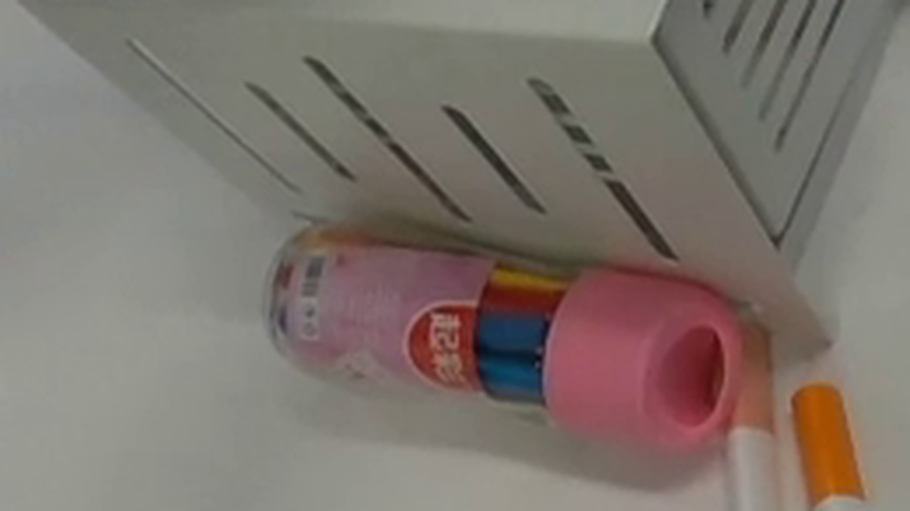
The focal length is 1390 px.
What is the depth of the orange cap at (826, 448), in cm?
34.7
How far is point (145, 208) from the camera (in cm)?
50.1
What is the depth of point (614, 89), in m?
0.262
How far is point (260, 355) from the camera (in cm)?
44.5
